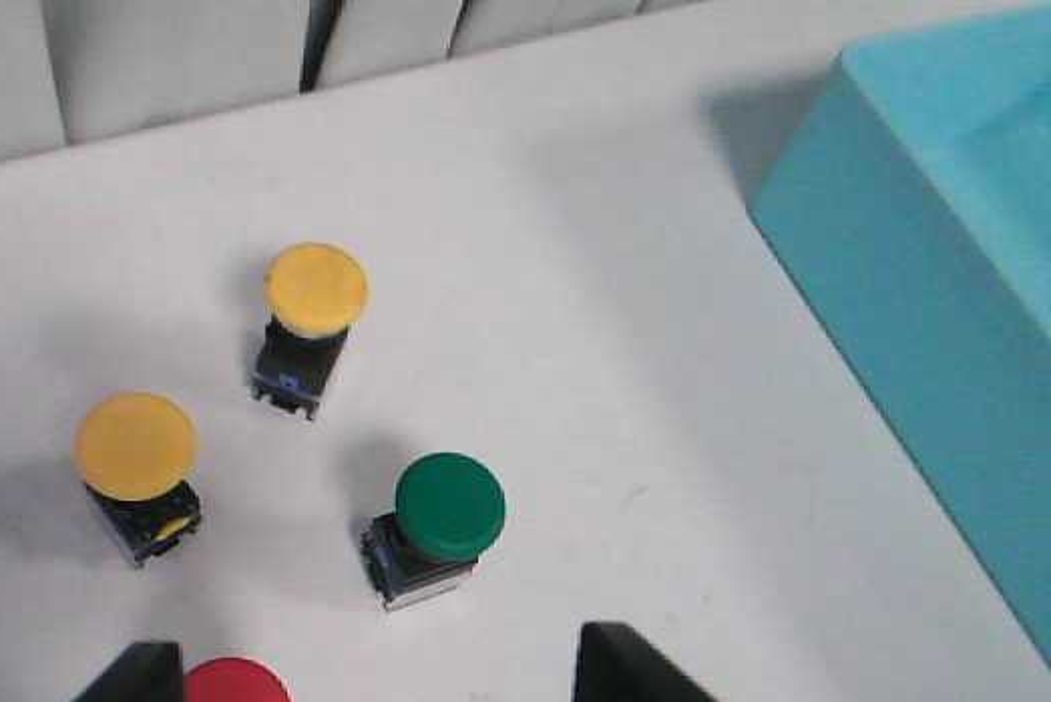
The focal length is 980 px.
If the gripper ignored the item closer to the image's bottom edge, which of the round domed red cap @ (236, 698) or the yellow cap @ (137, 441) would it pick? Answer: the yellow cap
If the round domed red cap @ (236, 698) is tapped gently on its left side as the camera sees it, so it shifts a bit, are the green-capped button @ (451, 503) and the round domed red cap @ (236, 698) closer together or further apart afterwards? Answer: closer together
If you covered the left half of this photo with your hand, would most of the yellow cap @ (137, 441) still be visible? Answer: no
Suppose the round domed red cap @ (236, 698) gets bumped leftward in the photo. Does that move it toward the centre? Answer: no
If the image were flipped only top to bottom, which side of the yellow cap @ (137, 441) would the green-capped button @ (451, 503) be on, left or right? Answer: right
